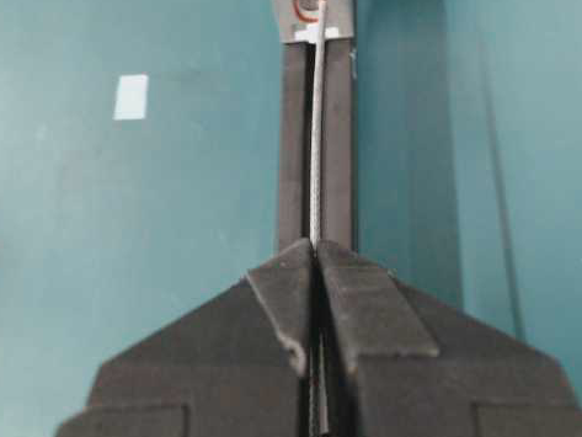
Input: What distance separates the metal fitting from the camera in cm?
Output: 21.2 cm
